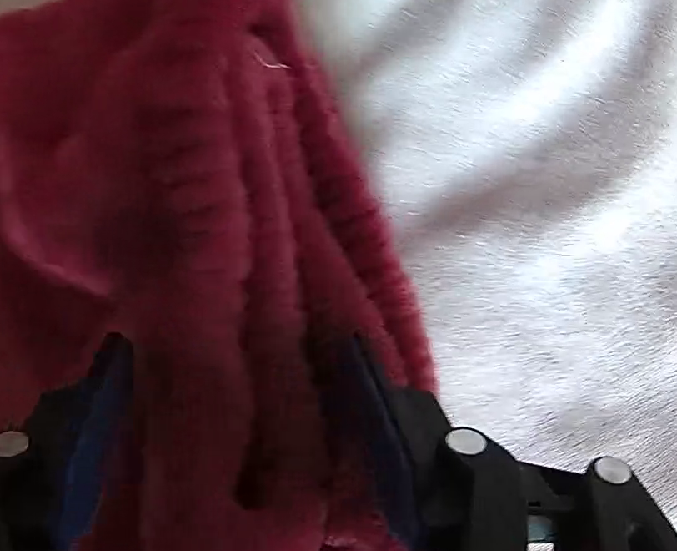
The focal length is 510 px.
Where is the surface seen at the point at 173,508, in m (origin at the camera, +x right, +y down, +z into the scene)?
(-0.033, 0.051, 0.099)

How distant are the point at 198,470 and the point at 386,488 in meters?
0.04

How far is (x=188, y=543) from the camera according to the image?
0.314 ft

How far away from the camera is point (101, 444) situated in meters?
0.08

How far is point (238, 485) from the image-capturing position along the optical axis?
0.10 metres

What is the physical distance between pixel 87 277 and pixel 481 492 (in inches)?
3.98

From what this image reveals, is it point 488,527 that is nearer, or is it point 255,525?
point 488,527

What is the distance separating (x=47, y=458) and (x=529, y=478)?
8.0 cm

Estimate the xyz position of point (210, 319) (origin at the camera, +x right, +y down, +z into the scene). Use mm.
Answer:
(-28, 10, 112)

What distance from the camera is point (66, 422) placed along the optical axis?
77 millimetres

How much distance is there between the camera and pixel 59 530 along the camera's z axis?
0.06m

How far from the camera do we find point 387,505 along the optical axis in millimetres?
84

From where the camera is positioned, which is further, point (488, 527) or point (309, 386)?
point (309, 386)

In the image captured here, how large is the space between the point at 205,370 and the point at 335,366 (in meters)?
0.03

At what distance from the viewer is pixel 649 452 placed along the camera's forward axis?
0.468 feet

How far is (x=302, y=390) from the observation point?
11.4cm
